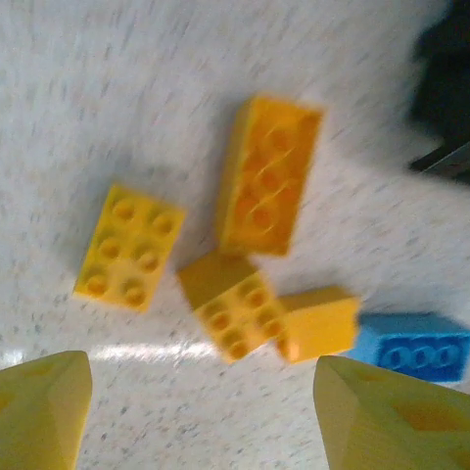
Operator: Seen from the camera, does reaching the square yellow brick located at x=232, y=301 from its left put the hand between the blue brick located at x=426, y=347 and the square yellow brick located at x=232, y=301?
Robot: no
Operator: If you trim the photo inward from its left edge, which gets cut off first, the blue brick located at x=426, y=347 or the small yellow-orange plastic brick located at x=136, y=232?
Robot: the small yellow-orange plastic brick
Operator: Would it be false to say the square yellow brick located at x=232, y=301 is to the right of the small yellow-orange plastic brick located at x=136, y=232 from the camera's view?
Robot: no
